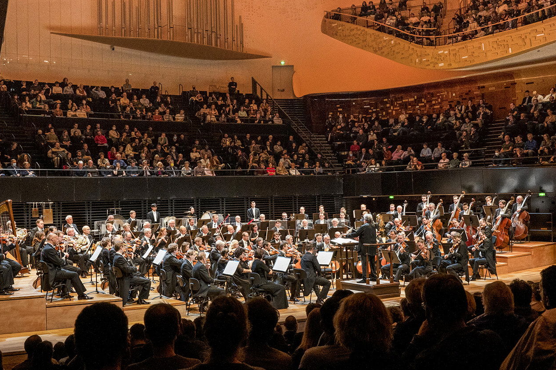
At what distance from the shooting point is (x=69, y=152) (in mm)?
19716

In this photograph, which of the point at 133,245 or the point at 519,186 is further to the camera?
the point at 519,186

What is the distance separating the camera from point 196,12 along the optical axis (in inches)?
1086

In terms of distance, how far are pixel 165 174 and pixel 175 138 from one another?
291cm

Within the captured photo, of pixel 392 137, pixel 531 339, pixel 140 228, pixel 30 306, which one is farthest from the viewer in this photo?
pixel 392 137

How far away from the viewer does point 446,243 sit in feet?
46.0

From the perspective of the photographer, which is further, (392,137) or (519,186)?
(392,137)

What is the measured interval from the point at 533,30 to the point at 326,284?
13814mm

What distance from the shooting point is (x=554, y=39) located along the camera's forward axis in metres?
20.1

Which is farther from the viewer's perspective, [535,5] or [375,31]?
[375,31]

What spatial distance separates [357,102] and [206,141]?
840 centimetres

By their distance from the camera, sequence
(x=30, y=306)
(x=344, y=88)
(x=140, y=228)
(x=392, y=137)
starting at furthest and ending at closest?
(x=344, y=88)
(x=392, y=137)
(x=140, y=228)
(x=30, y=306)

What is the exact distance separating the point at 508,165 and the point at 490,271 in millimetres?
5842

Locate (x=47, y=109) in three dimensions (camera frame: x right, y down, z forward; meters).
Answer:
(-8.23, -2.69, 20.88)

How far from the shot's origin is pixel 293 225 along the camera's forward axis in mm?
17557

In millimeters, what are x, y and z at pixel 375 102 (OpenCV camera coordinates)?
(4606, -3870, 27829)

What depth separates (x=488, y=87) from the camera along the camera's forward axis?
81.9 feet

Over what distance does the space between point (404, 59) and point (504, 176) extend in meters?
7.98

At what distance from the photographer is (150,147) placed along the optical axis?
21676 mm

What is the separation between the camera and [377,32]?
25.6 metres

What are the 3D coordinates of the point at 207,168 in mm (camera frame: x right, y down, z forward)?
(-2530, -577, 20977)

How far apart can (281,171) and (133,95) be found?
7.28 m

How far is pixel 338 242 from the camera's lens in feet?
41.6
